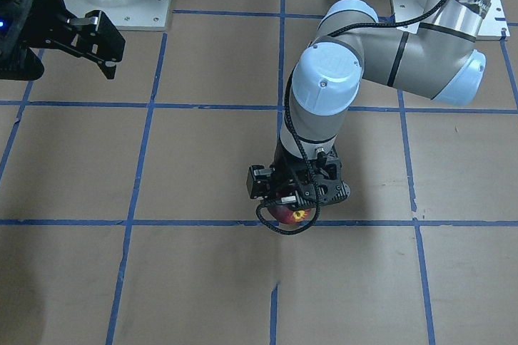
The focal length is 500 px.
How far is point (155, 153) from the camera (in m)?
0.910
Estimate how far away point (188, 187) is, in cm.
87.7
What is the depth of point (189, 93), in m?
0.981
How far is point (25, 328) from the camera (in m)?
0.748
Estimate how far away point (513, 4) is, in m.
1.145
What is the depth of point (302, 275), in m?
0.808
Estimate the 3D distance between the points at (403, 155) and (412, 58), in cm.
33.7
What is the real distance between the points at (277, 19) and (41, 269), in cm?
66.1
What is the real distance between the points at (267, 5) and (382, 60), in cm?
54.9
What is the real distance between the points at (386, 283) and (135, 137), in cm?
52.3
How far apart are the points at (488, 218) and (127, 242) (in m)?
0.619
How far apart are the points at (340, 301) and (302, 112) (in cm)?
35.2
